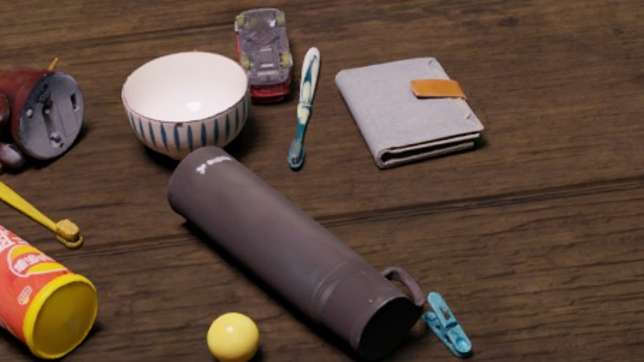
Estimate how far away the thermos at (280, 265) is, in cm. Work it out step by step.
Edges: (181, 161), (409, 338)
Physical size across the view ~ 23.5 cm
Size in pixels = sqrt((409 - 181)**2 + (338 - 161)**2) = 289 px
Focal length ~ 1300 px
Depth = focal length * physical size / size in pixels = 1300 * 23.5 / 289 = 105.7 cm
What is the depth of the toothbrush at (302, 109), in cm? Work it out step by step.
Edges: (314, 46), (293, 171)
Physical size across the view ~ 12.0 cm
Size in pixels = sqrt((314 - 293)**2 + (171 - 46)**2) = 127 px
Depth = focal length * physical size / size in pixels = 1300 * 12.0 / 127 = 122.8 cm
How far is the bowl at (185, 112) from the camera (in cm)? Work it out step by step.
Edges: (121, 100), (250, 100)
Physical size across the view ~ 11.9 cm
Size in pixels = 250 - 121 = 129 px
Depth = focal length * physical size / size in pixels = 1300 * 11.9 / 129 = 119.9 cm
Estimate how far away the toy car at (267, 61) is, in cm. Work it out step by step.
Edges: (256, 8), (275, 103)
Physical size across the view ~ 9.5 cm
Size in pixels = sqrt((275 - 256)**2 + (103 - 8)**2) = 97 px
Depth = focal length * physical size / size in pixels = 1300 * 9.5 / 97 = 127.3 cm
